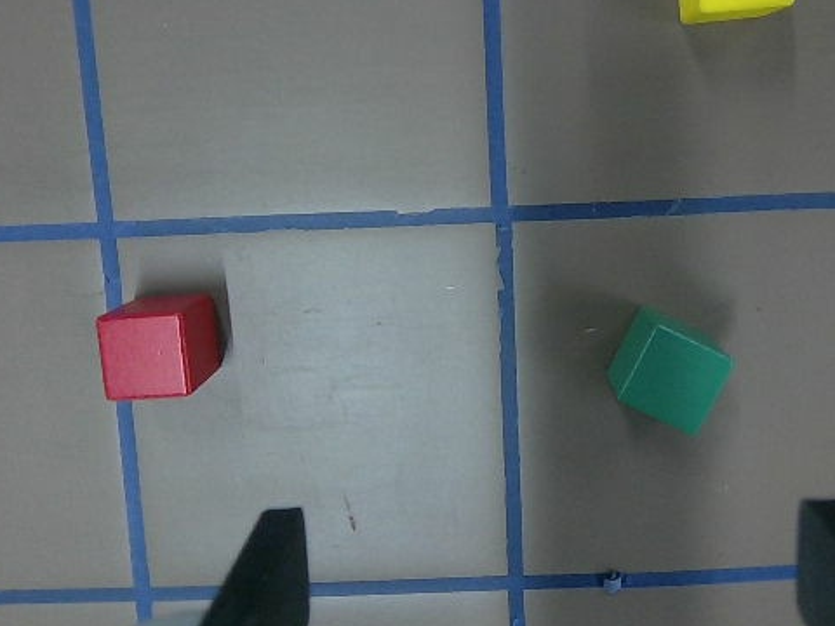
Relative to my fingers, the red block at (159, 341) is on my left.
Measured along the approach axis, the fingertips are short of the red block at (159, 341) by 27.7 cm.
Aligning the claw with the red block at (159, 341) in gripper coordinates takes 19.1 cm left and 3.4 cm down.
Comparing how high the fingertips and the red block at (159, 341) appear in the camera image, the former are lower.
